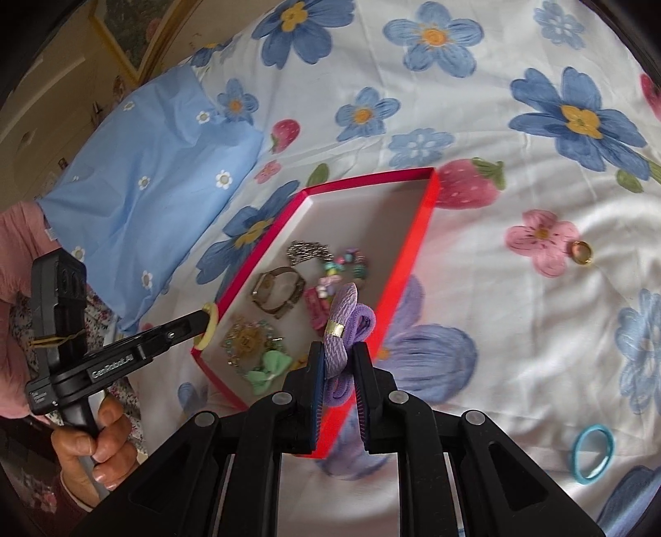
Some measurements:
Guess how far the surface at (385, 97) is from the lens. Use cm.
40.0 cm
Would you say the surface at (545, 214) sits under 9 cm away from the camera? Write 1 for yes and 0 for no.
0
Work out how far the surface at (497, 236) is from the camera's viewpoint. Use cm.
20.7 cm
